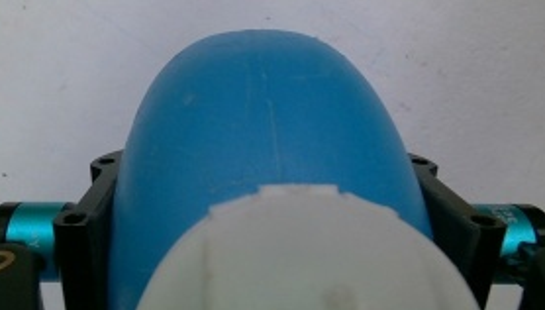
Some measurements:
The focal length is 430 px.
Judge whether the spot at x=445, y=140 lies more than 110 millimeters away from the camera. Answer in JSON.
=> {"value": true}
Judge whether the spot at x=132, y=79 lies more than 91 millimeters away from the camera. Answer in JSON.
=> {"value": true}
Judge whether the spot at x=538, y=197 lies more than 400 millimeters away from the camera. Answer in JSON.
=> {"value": false}
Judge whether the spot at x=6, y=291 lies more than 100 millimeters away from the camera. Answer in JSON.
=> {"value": false}
